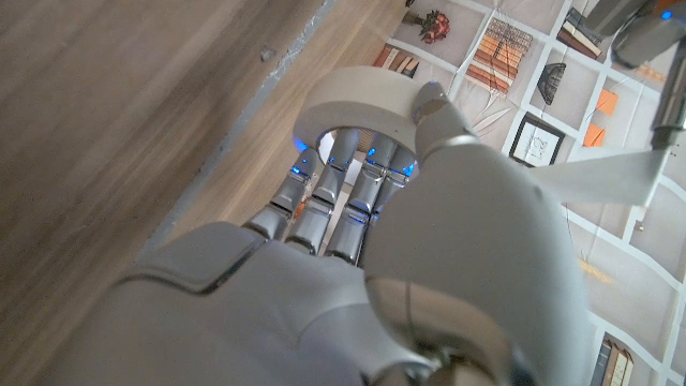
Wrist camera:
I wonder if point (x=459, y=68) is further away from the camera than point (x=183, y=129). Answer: yep
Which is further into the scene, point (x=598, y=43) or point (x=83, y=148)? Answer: point (x=598, y=43)
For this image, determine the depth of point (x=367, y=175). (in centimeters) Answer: ~14.1 cm
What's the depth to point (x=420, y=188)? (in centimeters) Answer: ~6.3 cm
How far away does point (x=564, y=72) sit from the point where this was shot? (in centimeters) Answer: ~56.4 cm
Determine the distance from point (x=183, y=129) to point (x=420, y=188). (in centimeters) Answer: ~17.1 cm
